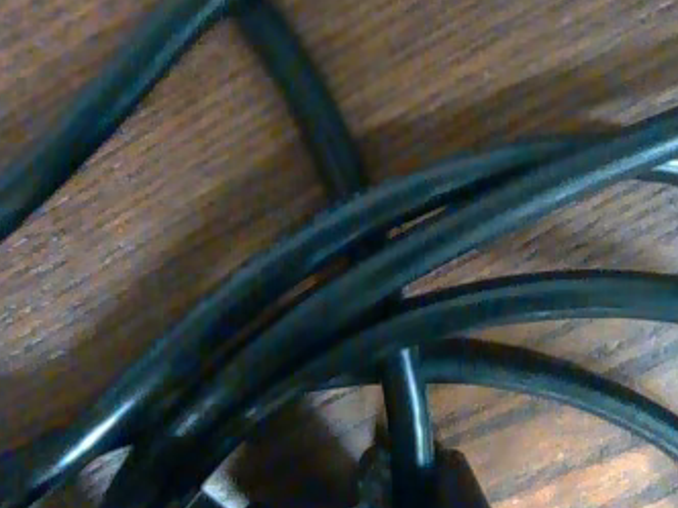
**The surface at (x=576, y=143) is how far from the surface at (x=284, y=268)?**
I get 4 centimetres.

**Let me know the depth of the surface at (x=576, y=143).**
About 8 centimetres from the camera.

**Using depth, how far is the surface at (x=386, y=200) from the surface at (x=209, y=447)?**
It comes to 4 centimetres.

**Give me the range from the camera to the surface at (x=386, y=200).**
About 8 centimetres.

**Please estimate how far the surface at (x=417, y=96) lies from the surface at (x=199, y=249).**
I'd say 4 centimetres.

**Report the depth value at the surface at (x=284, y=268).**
Its depth is about 9 centimetres.

